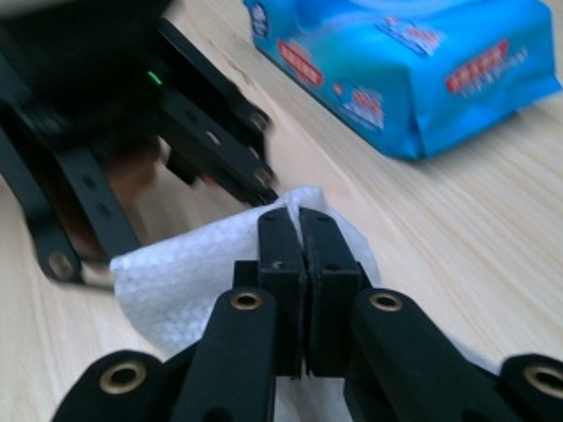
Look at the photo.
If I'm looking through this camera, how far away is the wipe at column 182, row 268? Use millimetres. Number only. 89
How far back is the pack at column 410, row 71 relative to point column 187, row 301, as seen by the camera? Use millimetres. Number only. 108
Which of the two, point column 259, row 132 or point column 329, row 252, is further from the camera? point column 259, row 132
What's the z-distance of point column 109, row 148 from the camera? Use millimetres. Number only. 129
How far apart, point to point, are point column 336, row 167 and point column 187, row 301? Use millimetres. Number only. 166
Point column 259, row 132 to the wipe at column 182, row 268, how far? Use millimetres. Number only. 73
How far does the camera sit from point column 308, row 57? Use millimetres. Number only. 261
